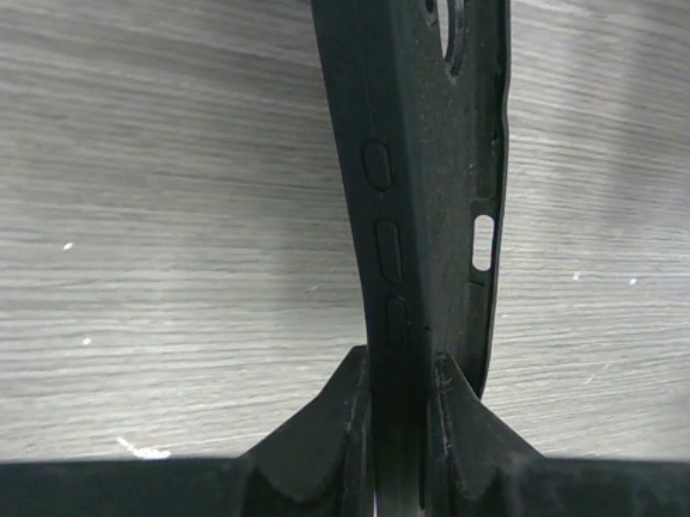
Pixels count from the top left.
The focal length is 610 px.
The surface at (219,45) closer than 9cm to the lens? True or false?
False.
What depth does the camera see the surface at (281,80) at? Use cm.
Around 15.2cm.
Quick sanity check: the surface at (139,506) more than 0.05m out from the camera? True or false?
False.
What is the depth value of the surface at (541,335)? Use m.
Around 0.243m.
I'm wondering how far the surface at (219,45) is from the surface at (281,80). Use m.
Around 0.016m.
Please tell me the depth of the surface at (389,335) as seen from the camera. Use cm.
Around 9.5cm.
